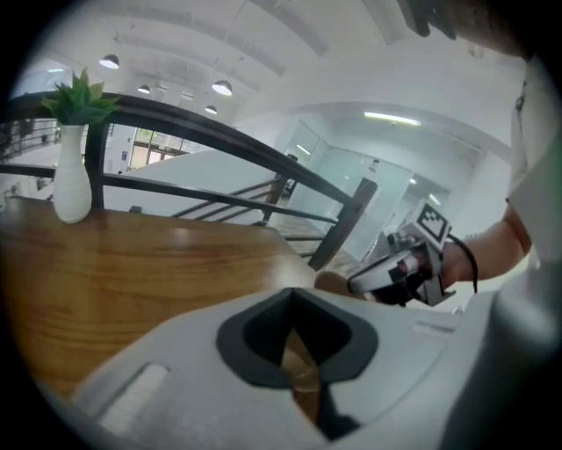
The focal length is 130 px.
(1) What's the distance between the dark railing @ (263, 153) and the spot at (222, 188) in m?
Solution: approx. 1.67 metres
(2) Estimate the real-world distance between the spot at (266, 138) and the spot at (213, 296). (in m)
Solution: approx. 3.90 metres
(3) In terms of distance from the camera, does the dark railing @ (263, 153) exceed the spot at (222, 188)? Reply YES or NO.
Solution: NO
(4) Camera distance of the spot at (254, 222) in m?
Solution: approx. 2.40 metres
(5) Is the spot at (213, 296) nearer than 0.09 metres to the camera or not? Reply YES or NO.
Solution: NO
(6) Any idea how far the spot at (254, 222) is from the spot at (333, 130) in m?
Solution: approx. 3.77 metres
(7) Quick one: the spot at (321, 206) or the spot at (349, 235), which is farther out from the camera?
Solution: the spot at (321, 206)
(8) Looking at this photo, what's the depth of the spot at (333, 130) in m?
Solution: approx. 3.60 metres
